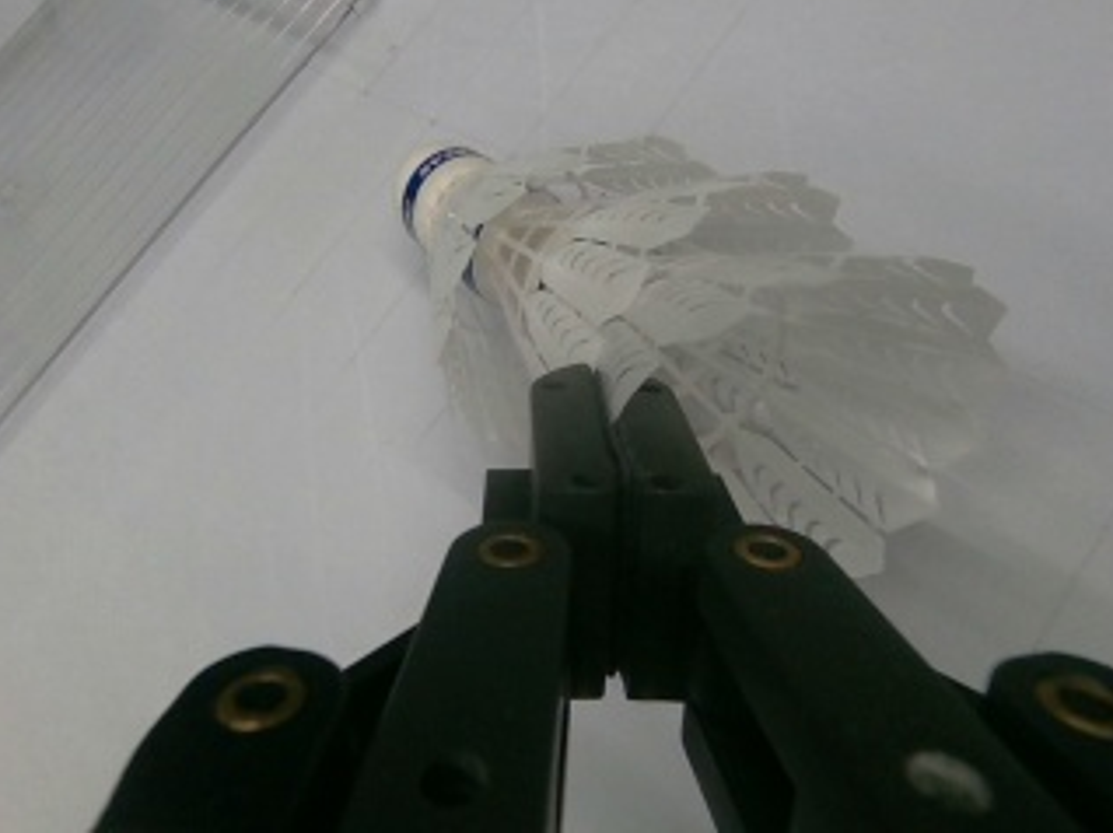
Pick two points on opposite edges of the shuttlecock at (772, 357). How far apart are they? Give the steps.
True size: about 12.3 cm
Opposite edges: (408, 228), (982, 431)
Size in the image = sqrt((982 - 408)^2 + (431 - 228)^2) = 609 px
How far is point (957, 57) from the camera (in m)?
0.170
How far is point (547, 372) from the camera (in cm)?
11.6
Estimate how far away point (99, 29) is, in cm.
28.4
